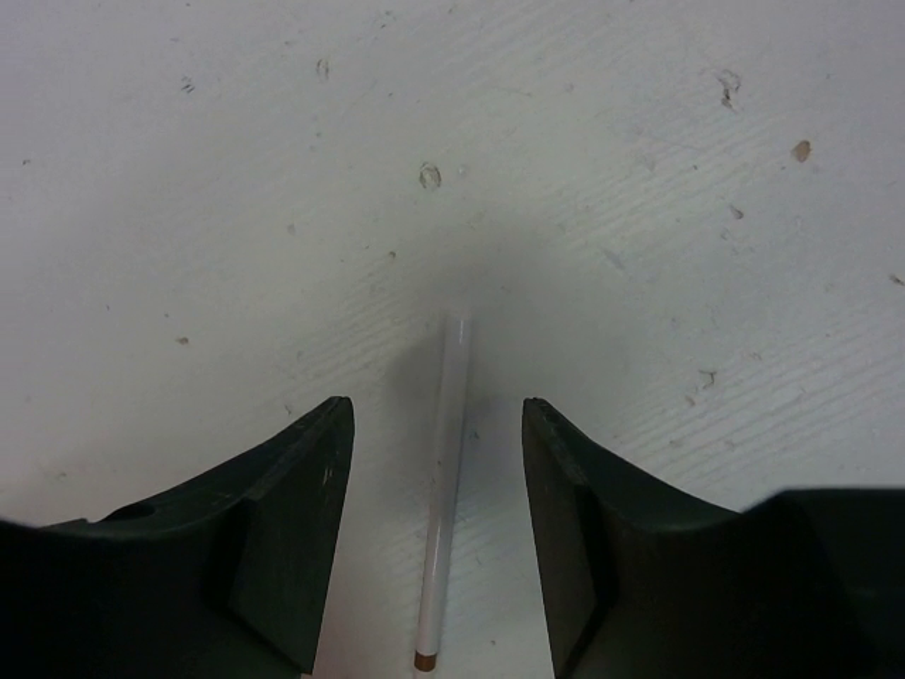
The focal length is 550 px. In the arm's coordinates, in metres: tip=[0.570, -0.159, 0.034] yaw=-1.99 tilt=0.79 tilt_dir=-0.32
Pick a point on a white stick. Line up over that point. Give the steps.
White stick: at (454, 378)
Going straight down, the gripper lands at: (447, 389)
Gap right in the image ≈ 0.002 m
Gap up in the image ≈ 0.004 m
Image right, in the arm's axes = (cos(yaw), sin(yaw)) = (cos(-1.99), sin(-1.99)) = (-0.407, -0.913)
Image up, in the arm's axes = (-sin(yaw), cos(yaw)) = (0.913, -0.407)
Move = gap right × image right + gap up × image up = 0.002 × (-0.407, -0.913) + 0.004 × (0.913, -0.407) = (0.003, -0.003) m
New position = tip + move = (0.570, -0.159) + (0.003, -0.003) = (0.573, -0.162) m
Distance to move = √(0.003² + (-0.003)²) = 0.004 m
Lined up before moving (within 0.02 m)? 0.004 < 0.02, so yes
